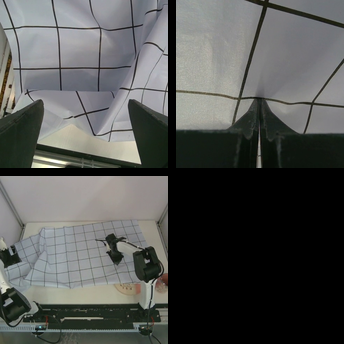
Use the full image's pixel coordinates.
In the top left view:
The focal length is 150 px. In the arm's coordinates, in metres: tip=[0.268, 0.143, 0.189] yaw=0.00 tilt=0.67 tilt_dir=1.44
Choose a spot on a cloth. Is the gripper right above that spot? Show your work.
Cloth: at (78, 45)
Going straight down, the gripper lands at: (78, 75)
Gap right in the picture ≈ 0.001 m
Gap up in the picture ≈ 0.060 m
Picture right, in the arm's axes = (cos(yaw), sin(yaw)) = (cos(0.00), sin(0.00)) = (1.000, 0.000)
Picture up, in the arm's axes = (-sin(yaw), cos(yaw)) = (0.000, 1.000)
Move = gap right × picture right + gap up × picture up = 0.001 × (1.000, 0.000) + 0.060 × (0.000, 1.000) = (0.001, 0.060) m
Target = tip + move = (0.268, 0.143) + (0.001, 0.060) = (0.269, 0.203) m
Length of the move = √(0.001² + 0.060²) = 0.060 m
Lined up (within 0.02 m)? 0.060 ≥ 0.02, so no
